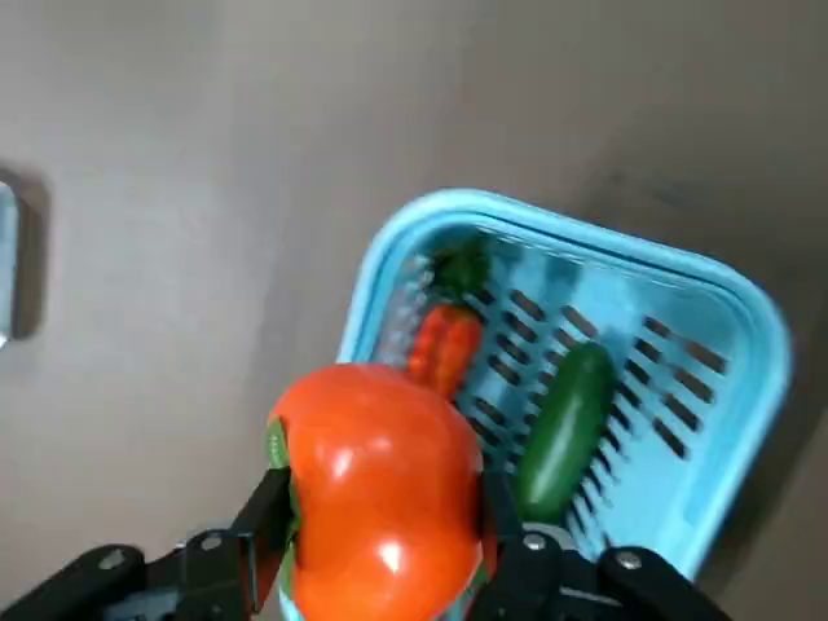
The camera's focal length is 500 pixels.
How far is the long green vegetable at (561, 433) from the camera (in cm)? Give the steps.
Real size ~ 4.6 cm
Edge pixels: (535, 423), (597, 447)
Size in the image = sqrt((597 - 535)**2 + (447 - 423)**2) = 66 px
Depth = focal length * real size / size in the image = 500 * 4.6 / 66 = 34.8 cm
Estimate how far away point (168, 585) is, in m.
0.10
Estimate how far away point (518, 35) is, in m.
0.35
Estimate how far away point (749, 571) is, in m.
0.40
